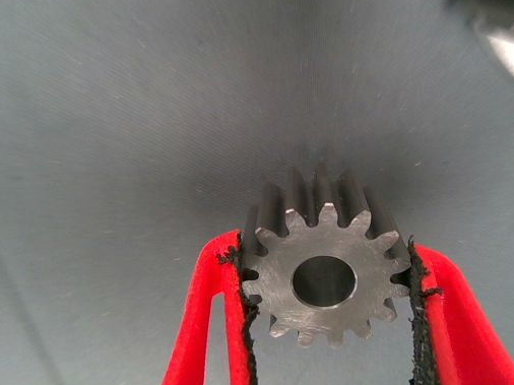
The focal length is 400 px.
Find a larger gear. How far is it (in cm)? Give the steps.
Position in the image: (325, 251)
Opposite edges: (243, 256), (408, 259)
Size in pixels = √((408 − 243)² + (259 − 256)²) = 165 px
Real size ≈ 3.6 cm
Distance = focal length × real size / size in pixels = 400 × 3.6 / 165 = 8.7 cm
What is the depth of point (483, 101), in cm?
14.0
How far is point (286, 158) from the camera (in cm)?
14.3
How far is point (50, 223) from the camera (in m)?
0.14
